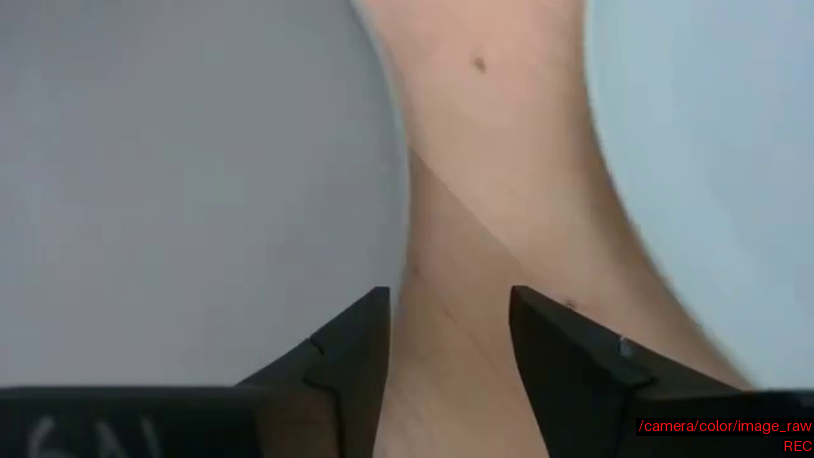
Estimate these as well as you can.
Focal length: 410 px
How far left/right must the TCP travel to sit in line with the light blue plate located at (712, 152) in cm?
right 6.7
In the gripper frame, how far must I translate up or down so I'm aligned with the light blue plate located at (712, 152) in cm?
up 3.8
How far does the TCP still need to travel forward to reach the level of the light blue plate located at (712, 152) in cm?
0.9
